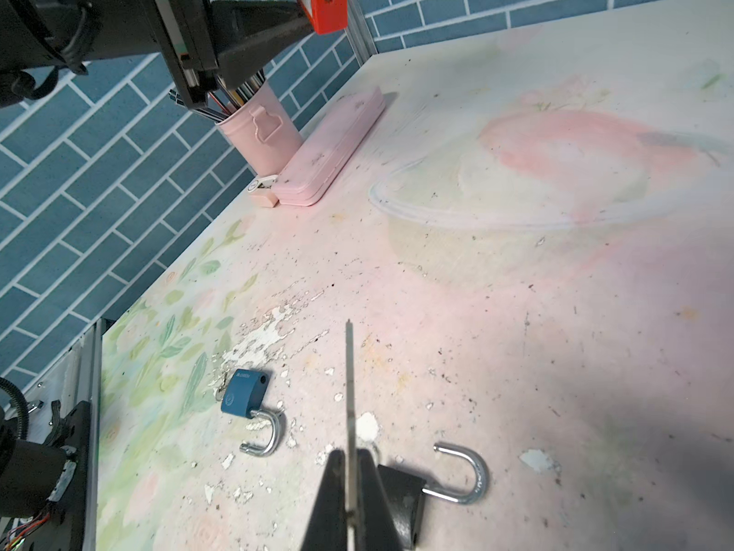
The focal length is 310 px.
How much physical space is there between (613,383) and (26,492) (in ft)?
1.641

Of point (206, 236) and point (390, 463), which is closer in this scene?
point (390, 463)

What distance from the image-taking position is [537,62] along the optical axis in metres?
0.363

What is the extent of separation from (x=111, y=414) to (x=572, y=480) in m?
0.471

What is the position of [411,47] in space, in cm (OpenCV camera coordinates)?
(7.5, -36.8, 56.1)

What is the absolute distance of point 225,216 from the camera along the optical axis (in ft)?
1.752

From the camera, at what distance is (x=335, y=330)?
10.69 inches

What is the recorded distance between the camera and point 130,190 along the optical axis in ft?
1.683

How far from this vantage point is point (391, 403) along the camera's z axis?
212mm

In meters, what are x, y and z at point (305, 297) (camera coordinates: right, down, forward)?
(-0.064, 0.022, 0.315)

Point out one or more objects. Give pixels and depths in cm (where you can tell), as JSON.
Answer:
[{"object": "black padlock", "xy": [403, 496], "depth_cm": 16.6}, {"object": "pink case", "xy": [330, 153], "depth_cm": 41.2}, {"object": "blue padlock", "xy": [244, 394], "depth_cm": 25.7}, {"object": "pink pencil cup", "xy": [264, 129], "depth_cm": 43.2}, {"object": "thin metal key", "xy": [348, 396]}]

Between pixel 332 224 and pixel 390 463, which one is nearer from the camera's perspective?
pixel 390 463

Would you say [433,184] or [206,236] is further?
[206,236]

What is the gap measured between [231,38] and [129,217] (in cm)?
48.0

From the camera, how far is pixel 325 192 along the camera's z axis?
41.8 cm

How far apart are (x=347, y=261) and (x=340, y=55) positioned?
54.7 centimetres

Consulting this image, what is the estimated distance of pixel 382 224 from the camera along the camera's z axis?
1.068 feet

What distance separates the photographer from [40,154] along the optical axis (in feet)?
1.418
